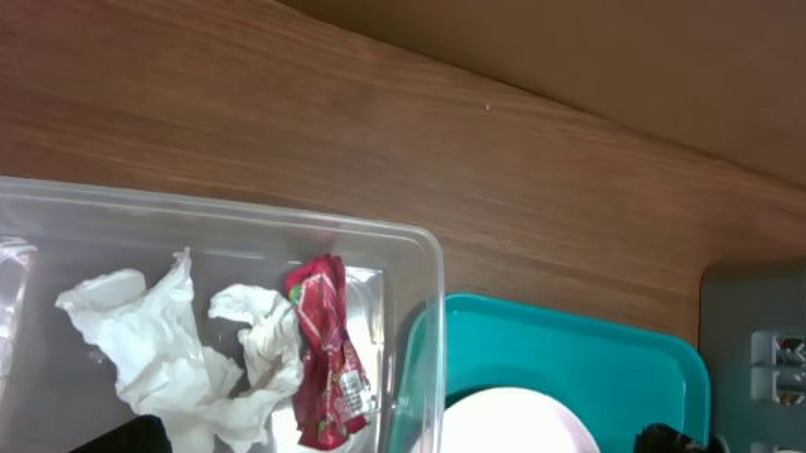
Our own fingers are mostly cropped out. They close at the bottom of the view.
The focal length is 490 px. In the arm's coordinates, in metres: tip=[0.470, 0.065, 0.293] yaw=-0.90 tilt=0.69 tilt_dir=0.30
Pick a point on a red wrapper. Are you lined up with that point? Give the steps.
Red wrapper: pixel (333, 396)
Going straight down, the gripper lands at: (298, 381)
Offset right in the image ~ 0.026 m
Offset up in the image ~ -0.011 m
Image right, in the arm's axes = (cos(yaw), sin(yaw)) = (cos(-0.90), sin(-0.90)) = (0.622, -0.783)
Image up, in the arm's axes = (-sin(yaw), cos(yaw)) = (0.783, 0.622)
Move = offset right * image right + offset up * image up = 0.026 * (0.622, -0.783) + (-0.011) * (0.783, 0.622) = (0.008, -0.027) m
Goal = tip + move = (0.470, 0.065) + (0.008, -0.027) = (0.478, 0.038) m
Distance to move = sqrt(0.008**2 + (-0.027)**2) = 0.028 m
Lined up (within 0.02 m)? 0.028 >= 0.02, so no
